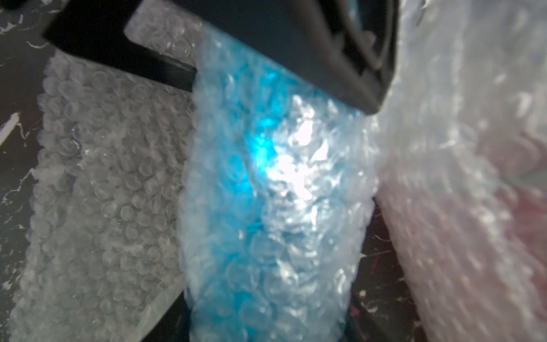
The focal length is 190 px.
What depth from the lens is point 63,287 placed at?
0.129 metres

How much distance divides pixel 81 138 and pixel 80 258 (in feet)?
0.245

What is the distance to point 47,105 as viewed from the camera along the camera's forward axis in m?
0.128

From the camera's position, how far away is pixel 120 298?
0.124m

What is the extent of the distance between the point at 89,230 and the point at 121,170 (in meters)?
0.044

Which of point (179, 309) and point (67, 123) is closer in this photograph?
point (179, 309)

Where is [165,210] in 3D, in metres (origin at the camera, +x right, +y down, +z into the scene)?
(-0.063, 0.025, 0.119)

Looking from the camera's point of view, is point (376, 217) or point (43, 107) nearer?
point (376, 217)

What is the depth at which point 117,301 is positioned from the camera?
0.125 metres

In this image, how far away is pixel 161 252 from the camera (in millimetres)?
120

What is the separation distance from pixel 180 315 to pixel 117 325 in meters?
0.110

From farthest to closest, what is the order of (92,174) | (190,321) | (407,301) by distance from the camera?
(92,174) → (407,301) → (190,321)

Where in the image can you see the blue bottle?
(251, 154)

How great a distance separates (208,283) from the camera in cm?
6.3

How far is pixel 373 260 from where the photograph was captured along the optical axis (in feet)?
0.346

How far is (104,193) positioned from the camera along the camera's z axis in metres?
0.124

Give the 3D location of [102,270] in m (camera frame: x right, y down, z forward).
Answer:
(-0.108, 0.063, 0.125)

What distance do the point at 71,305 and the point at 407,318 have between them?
0.210 m
